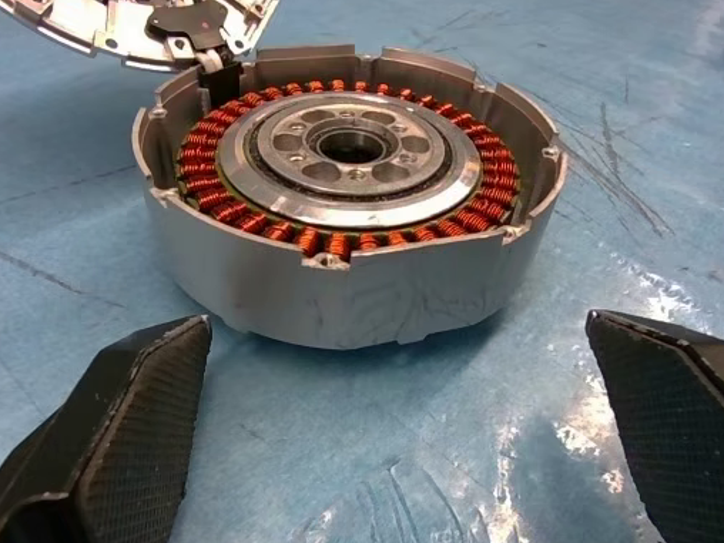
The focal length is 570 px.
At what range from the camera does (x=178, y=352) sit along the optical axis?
9.0cm

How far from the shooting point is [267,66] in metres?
0.157

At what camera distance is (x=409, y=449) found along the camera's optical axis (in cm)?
10.4

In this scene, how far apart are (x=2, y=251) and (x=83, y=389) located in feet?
0.267

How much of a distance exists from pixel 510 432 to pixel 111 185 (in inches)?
4.89

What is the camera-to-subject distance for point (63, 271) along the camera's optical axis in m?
0.130

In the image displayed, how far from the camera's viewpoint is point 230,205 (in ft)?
0.380

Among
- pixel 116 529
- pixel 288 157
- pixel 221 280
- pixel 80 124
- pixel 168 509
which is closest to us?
pixel 116 529

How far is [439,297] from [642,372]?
0.037 metres

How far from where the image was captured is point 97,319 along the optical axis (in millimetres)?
120

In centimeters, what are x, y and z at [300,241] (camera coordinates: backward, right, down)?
(-11.1, -1.2, -0.6)

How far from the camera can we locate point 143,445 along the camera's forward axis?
74 millimetres

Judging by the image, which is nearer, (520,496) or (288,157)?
(520,496)

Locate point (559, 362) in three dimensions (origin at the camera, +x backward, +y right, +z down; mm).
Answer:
(-123, 44, 20)

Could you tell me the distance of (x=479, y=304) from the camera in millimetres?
115

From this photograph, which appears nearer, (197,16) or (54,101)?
(197,16)

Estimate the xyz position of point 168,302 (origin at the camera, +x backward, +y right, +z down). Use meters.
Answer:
(-0.126, -0.044, 0.007)

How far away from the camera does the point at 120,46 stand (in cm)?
13.5

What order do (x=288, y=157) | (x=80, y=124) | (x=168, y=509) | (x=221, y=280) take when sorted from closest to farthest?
(x=168, y=509) < (x=221, y=280) < (x=288, y=157) < (x=80, y=124)

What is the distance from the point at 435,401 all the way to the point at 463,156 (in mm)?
59

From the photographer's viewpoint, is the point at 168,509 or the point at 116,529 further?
the point at 168,509

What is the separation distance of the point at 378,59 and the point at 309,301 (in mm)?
90

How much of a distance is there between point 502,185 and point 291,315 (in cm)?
5.8
